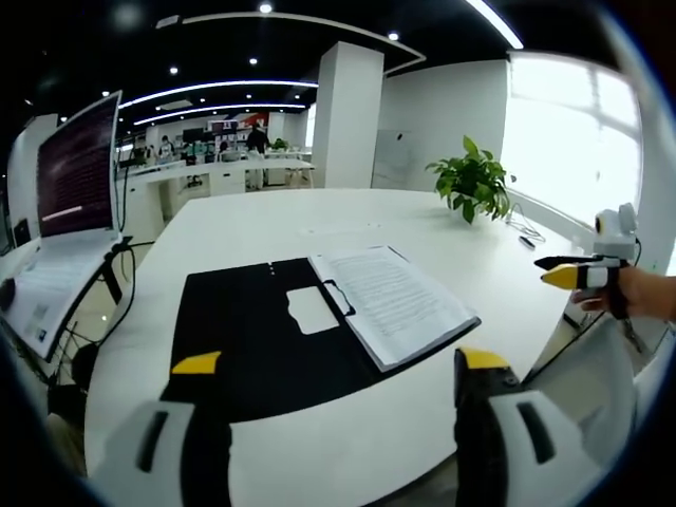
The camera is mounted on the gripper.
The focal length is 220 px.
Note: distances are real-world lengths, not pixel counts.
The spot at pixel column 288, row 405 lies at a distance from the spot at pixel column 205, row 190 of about 16 ft.
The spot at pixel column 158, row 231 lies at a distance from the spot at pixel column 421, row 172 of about 12 ft.
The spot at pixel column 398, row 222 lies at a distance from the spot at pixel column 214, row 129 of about 16 ft.
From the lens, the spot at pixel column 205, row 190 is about 13 ft away.
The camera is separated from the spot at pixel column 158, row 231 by 7 ft.
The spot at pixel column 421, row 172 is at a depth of 10 ft.
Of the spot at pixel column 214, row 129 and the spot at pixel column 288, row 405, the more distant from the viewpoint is the spot at pixel column 214, row 129.
